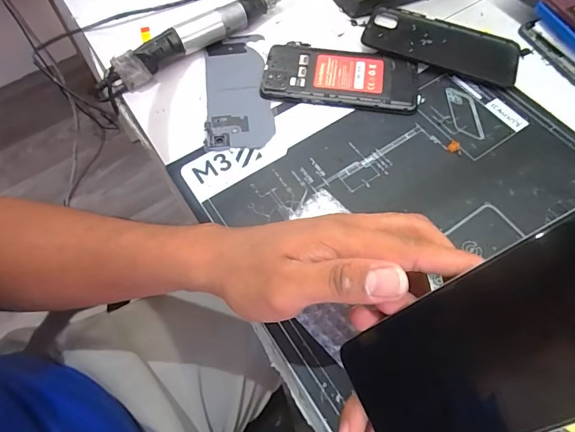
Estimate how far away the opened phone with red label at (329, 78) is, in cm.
43.8
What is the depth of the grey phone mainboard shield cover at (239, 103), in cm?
43.7
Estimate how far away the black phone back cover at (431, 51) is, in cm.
45.5
